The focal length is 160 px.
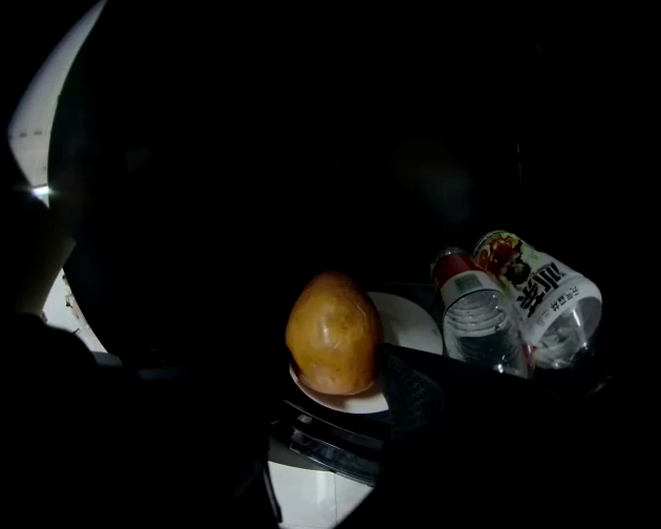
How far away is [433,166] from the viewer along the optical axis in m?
0.192

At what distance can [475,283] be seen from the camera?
0.115 m

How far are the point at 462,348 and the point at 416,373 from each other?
3.50 inches

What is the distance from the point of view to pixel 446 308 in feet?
0.415

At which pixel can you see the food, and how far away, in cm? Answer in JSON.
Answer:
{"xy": [334, 334], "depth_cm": 8.9}

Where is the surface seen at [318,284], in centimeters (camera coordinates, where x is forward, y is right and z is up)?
(9.6, -0.7, -1.2)

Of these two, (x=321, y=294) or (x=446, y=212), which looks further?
(x=446, y=212)

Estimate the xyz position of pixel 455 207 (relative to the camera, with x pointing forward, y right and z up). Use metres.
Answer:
(0.201, 0.193, 0.088)

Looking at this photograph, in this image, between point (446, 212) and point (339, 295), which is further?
point (446, 212)

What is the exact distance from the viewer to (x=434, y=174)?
0.642 feet

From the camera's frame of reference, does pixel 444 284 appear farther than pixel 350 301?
Yes

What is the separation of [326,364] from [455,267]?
0.558 feet

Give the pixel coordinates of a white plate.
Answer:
[412,316]

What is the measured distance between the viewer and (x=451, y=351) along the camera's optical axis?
0.348ft

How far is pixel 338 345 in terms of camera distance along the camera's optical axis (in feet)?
0.279

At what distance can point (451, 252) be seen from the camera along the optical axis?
0.188 meters

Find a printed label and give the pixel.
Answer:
[541,295]

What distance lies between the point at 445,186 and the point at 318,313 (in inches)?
10.14

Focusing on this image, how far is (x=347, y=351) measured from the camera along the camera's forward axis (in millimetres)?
79

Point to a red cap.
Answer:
[482, 324]

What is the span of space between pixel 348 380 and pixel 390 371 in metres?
0.023
